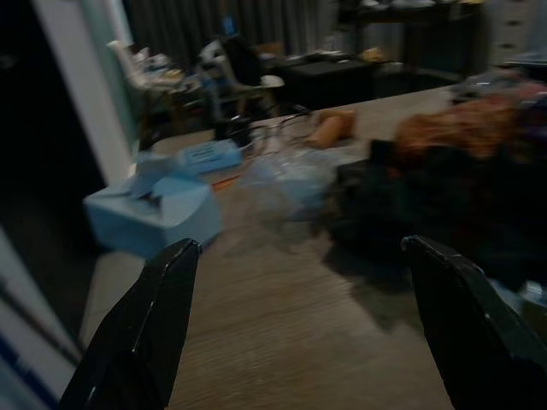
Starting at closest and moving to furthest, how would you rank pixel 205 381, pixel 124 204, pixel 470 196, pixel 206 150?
pixel 205 381 → pixel 470 196 → pixel 124 204 → pixel 206 150

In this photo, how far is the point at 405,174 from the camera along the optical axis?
0.281m

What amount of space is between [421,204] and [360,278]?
7.3 cm

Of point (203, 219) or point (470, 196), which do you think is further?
point (203, 219)

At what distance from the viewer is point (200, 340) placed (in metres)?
0.232

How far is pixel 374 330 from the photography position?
0.734 feet

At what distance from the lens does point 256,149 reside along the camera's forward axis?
0.549 metres

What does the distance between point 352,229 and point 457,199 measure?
81 mm

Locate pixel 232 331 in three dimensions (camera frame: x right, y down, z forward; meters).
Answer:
(-0.030, 0.087, 0.236)

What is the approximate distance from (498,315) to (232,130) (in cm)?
56.6

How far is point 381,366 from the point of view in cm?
20.1

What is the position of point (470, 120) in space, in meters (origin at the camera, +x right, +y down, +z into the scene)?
(0.190, -0.082, 0.341)

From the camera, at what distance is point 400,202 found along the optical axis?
0.263 meters

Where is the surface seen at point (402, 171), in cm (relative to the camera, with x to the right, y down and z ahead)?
(10.4, -2.7, 28.8)

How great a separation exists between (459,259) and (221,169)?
437 millimetres

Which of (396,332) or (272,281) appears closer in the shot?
(396,332)

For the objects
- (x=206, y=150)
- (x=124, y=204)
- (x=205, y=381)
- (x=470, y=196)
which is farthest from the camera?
(x=206, y=150)

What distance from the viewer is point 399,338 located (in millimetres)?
218

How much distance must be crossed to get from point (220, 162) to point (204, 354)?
323 mm

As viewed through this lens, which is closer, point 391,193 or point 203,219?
point 391,193

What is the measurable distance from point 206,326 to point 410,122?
0.263 meters

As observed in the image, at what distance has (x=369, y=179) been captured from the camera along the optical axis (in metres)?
0.281

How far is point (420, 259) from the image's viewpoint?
9.6 centimetres
